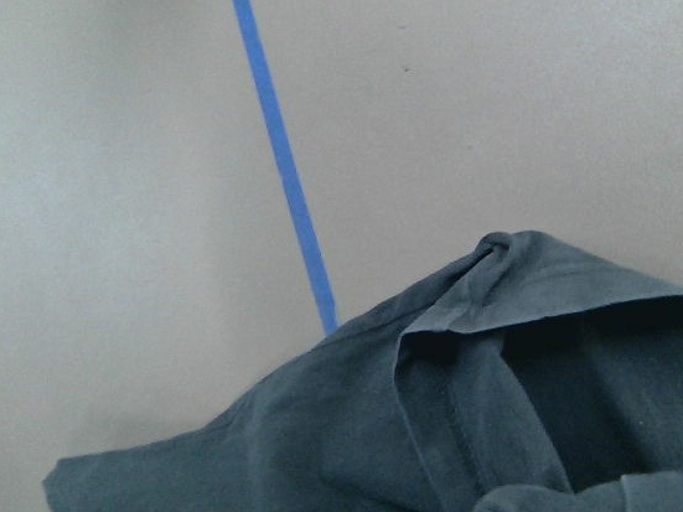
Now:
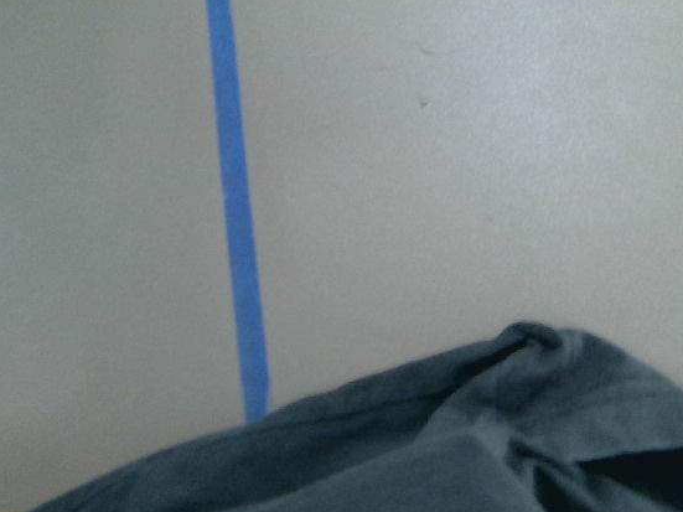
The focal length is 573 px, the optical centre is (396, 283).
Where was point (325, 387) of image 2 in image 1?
[366, 309]
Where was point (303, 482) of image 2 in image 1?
[359, 376]
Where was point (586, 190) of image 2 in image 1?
[539, 113]
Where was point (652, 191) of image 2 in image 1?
[594, 100]
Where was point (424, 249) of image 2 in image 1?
[419, 192]
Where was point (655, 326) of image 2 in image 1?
[608, 214]
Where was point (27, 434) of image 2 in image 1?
[191, 372]
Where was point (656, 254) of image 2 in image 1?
[603, 153]
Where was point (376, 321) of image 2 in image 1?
[393, 254]
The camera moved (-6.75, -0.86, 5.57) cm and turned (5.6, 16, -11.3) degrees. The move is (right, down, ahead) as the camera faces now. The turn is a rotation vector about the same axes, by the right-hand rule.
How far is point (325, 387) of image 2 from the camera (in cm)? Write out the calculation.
Same point in image 1: (366, 309)
Lens distortion: small
With the camera's turn undone = (366, 309) rotated by (-5.6, -16, 11.3) degrees = (188, 345)
Shift in x = 188 − 325 = -137 px
Pixels from centre = 188 − 396 = -208 px
Depth = (focal length × move right − pixels from centre × move ahead) ÷ shift = (573 × (-6.75) − (-208) × 5.57) ÷ (-137) = (-3867.75 − (-1158.56)) ÷ (-137) = -2709.19 ÷ (-137) = 19.8 cm
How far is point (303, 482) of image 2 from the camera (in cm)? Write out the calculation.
Same point in image 1: (359, 376)
Lens distortion: small
With the camera's turn undone = (359, 376) rotated by (-5.6, -16, 11.3) degrees = (164, 416)
Shift in x = 164 − 303 = -139 px
Pixels from centre = 164 − 396 = -232 px
Depth = (focal length × move right − pixels from centre × move ahead) ÷ shift = (573 × (-6.75) − (-232) × 5.57) ÷ (-139) = (-3867.75 − (-1292.24)) ÷ (-139) = -2575.51 ÷ (-139) = 18.5 cm
